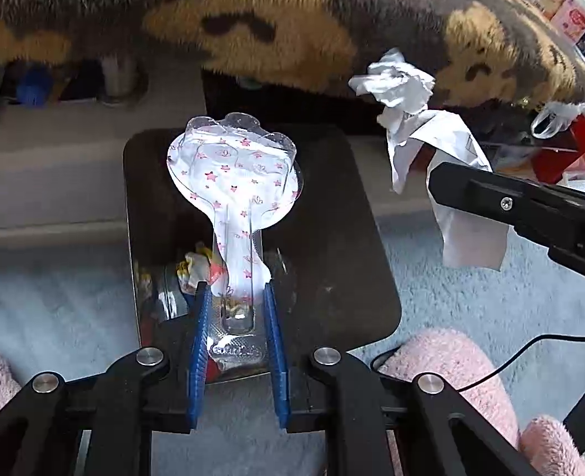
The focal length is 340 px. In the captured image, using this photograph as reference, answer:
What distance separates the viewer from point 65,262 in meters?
0.393

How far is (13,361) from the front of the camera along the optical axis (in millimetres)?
323

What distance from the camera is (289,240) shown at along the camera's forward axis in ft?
1.296

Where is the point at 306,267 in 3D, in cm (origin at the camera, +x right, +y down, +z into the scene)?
(1.6, 3.2, 37.8)

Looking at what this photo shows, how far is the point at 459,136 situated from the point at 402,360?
1.233ft

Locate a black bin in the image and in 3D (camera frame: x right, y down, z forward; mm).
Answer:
(349, 269), at (54, 30, 315)

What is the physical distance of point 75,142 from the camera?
23.1 cm

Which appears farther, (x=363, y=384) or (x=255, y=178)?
(x=255, y=178)

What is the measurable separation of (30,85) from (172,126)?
0.129 metres

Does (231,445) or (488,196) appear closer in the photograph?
(488,196)

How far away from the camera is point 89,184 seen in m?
0.287

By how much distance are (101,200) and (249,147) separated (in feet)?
0.773

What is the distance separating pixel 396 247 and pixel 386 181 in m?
0.128

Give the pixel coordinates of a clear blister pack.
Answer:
(231,180)

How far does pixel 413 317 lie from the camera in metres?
0.541

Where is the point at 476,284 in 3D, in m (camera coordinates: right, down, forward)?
(0.372, 0.098, 0.613)

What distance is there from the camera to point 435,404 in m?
0.064

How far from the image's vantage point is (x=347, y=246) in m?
0.315

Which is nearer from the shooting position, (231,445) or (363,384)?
(363,384)
